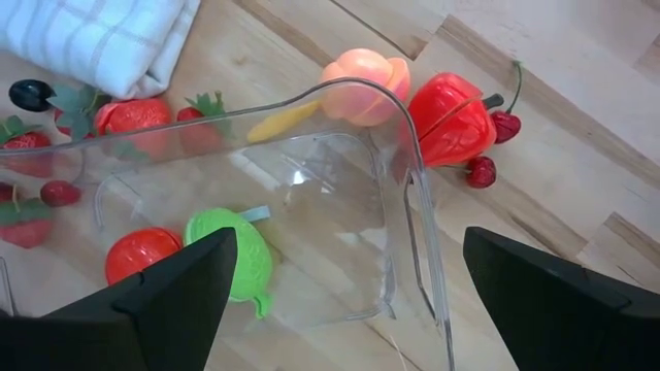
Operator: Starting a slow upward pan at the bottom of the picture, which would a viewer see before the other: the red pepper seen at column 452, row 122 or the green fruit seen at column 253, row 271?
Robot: the green fruit
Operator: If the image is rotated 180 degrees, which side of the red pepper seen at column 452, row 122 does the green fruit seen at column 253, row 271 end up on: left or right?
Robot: right
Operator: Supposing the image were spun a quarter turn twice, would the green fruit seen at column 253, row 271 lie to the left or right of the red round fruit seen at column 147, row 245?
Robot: left
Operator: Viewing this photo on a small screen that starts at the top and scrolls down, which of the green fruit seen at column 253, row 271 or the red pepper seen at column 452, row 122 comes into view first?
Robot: the red pepper
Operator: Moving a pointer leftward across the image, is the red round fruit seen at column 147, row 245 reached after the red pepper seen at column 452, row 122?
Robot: yes
